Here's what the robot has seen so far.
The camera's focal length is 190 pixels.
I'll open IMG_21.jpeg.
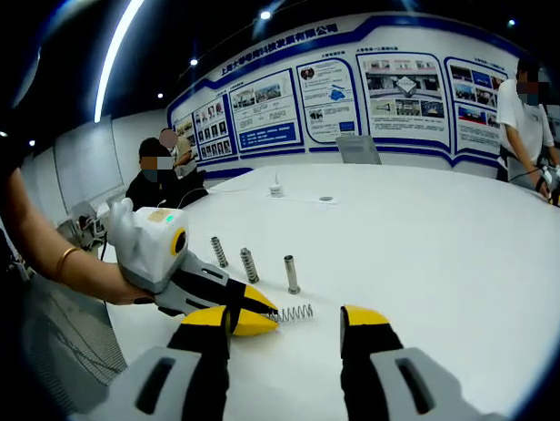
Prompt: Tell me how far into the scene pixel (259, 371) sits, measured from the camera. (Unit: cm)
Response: Roughly 14.1 centimeters.

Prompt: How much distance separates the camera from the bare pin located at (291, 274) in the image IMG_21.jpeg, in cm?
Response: 23.1 centimeters.

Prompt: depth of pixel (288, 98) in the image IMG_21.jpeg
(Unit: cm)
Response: The depth is 218.5 centimeters.

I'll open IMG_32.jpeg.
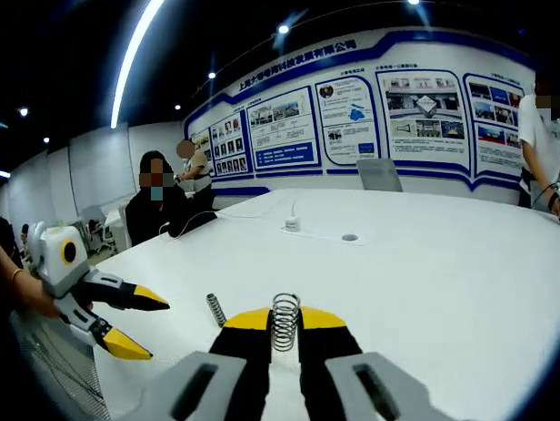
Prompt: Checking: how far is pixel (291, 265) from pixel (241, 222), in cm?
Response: Roughly 36.8 centimeters.

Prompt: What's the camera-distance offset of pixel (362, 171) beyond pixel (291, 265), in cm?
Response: My estimate is 88.7 centimeters.

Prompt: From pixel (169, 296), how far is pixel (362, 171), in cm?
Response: roughly 133.5 centimeters

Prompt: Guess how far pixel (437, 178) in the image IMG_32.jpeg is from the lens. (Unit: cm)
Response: 146.2 centimeters.

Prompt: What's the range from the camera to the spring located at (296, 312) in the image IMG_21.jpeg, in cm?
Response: 20.9 centimeters, roughly.

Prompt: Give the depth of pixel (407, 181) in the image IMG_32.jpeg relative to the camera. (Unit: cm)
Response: Approximately 170.4 centimeters.

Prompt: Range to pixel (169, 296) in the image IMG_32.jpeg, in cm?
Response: The camera is 30.6 centimeters from pixel (169, 296) in the image IMG_32.jpeg.

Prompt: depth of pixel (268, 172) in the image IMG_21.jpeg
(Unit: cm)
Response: It's 109.8 centimeters away.

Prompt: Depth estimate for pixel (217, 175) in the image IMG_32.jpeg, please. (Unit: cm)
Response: That's 384.2 centimeters.

